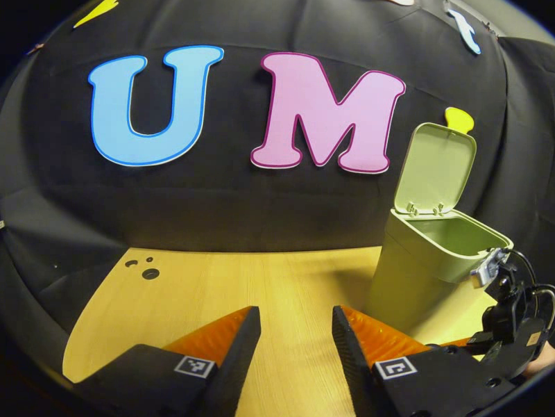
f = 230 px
[request] The black cloth wall at (x=238, y=211) — depth? Write numbers in words.
[reply] fifty-six centimetres
[request] Distance between the black cloth wall at (x=238, y=211) and the surface at (x=368, y=197) please
Write numbers in words.
[reply] thirty-five centimetres
[request] I'd like the distance from the camera to the surface at (x=379, y=247). Write numbers in words.
[reply] seventy centimetres
